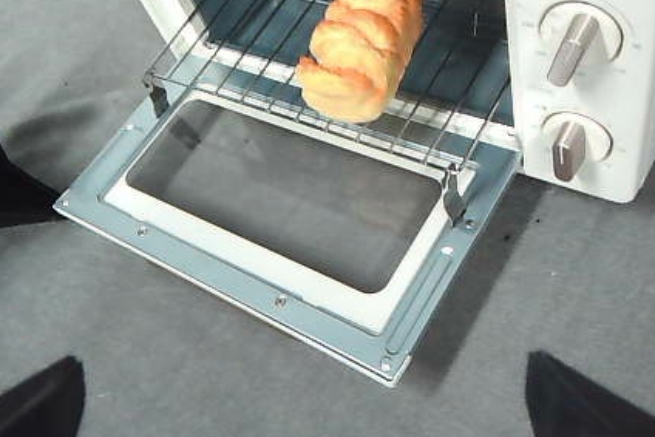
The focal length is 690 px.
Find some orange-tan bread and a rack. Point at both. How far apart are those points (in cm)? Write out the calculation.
Orange-tan bread: at (365, 37), depth ≈ 40.4 cm
Rack: at (235, 50), depth ≈ 54.5 cm
Difference across the image ≈ 9.3 cm
Depth difference = 54.5 - 40.4 = 14.1 cm
Distance = sqrt(difference across the image^2 + depth difference^2) = sqrt(9.3^2 + 14.1^2) = 16.9 cm
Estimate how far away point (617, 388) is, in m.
0.374
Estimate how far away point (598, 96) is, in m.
0.341
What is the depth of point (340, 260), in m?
0.470
